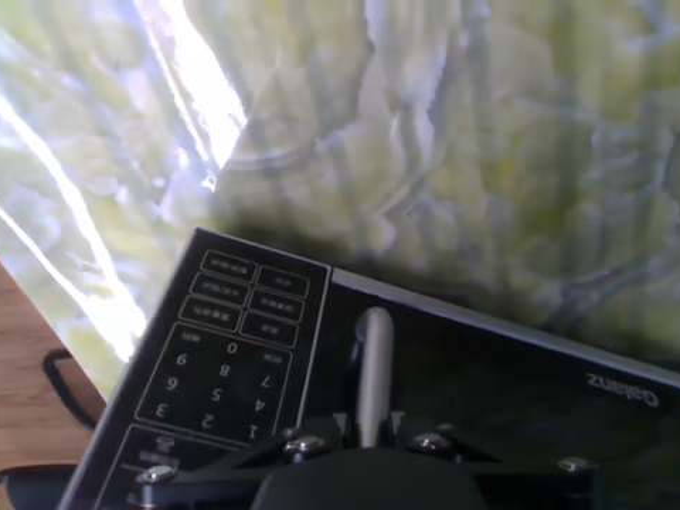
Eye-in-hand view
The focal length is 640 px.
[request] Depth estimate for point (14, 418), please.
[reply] The distance from the camera to point (14, 418) is 222.4 centimeters.
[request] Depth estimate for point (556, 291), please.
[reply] The distance from the camera to point (556, 291) is 39.3 centimeters.
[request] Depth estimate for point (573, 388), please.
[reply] The distance from the camera to point (573, 388) is 35.6 centimeters.
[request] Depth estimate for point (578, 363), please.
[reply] The distance from the camera to point (578, 363) is 37.1 centimeters.
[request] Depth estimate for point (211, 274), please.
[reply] The distance from the camera to point (211, 274) is 33.7 centimeters.
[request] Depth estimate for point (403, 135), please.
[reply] The distance from the camera to point (403, 135) is 33.6 centimeters.
